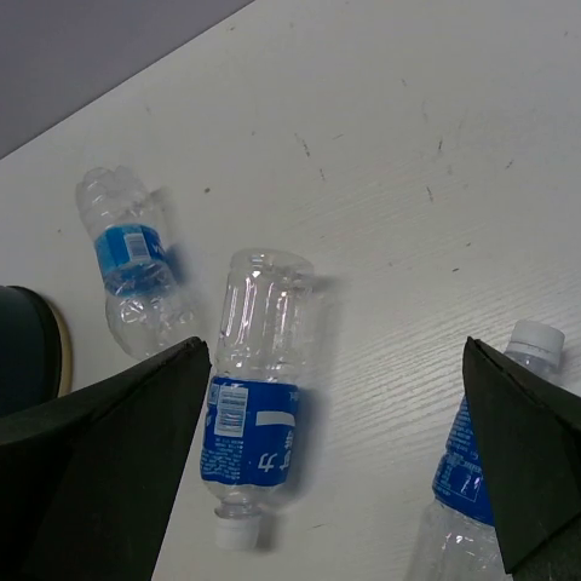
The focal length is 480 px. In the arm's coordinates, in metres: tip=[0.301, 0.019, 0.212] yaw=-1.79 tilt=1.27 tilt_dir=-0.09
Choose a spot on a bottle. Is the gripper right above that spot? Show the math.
Bottle: at (455, 550)
Where the gripper would land: (458, 416)
Error right in the image ≈ -0.008 m
Error up in the image ≈ -0.084 m
Image right, in the arm's axes = (cos(yaw), sin(yaw)) = (cos(-1.79), sin(-1.79)) = (-0.217, -0.976)
Image up, in the arm's axes = (-sin(yaw), cos(yaw)) = (0.976, -0.217)
Move = error right · image right + error up · image up = -0.008 · (-0.217, -0.976) + (-0.084) · (0.976, -0.217) = (-0.080, 0.026) m
New position = tip + move = (0.301, 0.019) + (-0.080, 0.026) = (0.221, 0.045) m
Distance to move = √((-0.080)² + 0.026²) = 0.084 m
Lined up (within 0.02 m)? 0.084 ≥ 0.02, so no
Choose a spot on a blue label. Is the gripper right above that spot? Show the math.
Blue label: at (251, 414)
Where the gripper would land: (458, 416)
Error right in the image ≈ -0.129 m
Error up in the image ≈ -0.001 m
Image right, in the arm's axes = (cos(yaw), sin(yaw)) = (cos(-1.79), sin(-1.79)) = (-0.217, -0.976)
Image up, in the arm's axes = (-sin(yaw), cos(yaw)) = (0.976, -0.217)
Move = error right · image right + error up · image up = -0.129 · (-0.217, -0.976) + (-0.001) · (0.976, -0.217) = (0.027, 0.126) m
New position = tip + move = (0.301, 0.019) + (0.027, 0.126) = (0.328, 0.145) m
Distance to move = √(0.027² + 0.126²) = 0.129 m
Lined up (within 0.02 m)? 0.129 ≥ 0.02, so no
